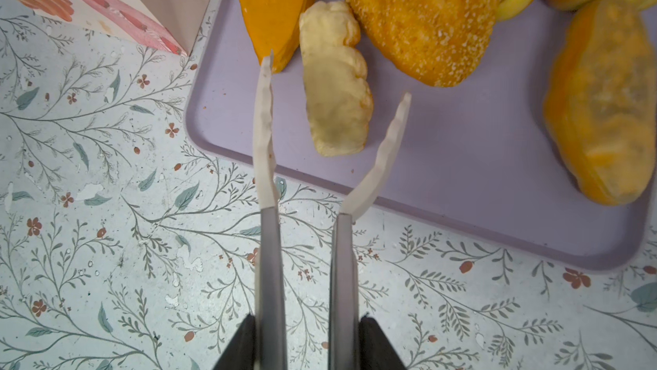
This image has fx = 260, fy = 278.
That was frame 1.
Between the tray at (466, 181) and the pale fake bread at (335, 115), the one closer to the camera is the pale fake bread.
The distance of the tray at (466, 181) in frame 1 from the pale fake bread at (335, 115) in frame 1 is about 12.5 cm.
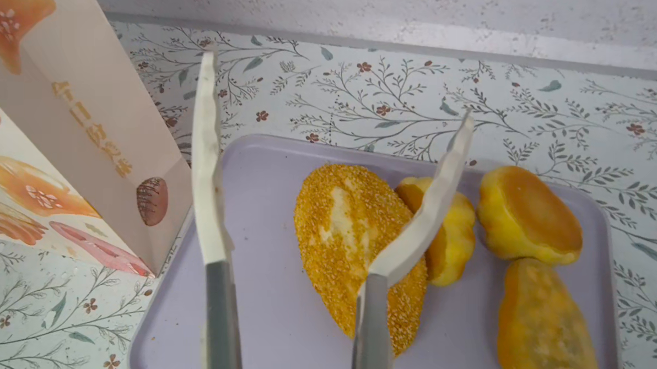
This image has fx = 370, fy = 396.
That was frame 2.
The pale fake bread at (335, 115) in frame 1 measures 5.0 cm across.
